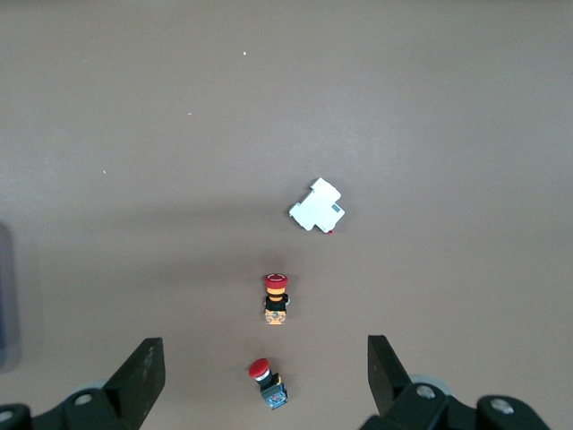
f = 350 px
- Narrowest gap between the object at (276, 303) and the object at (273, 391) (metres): 0.070 metres
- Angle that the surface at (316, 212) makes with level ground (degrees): 1°
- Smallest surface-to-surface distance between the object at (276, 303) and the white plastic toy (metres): 0.086 metres
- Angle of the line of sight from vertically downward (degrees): 6°
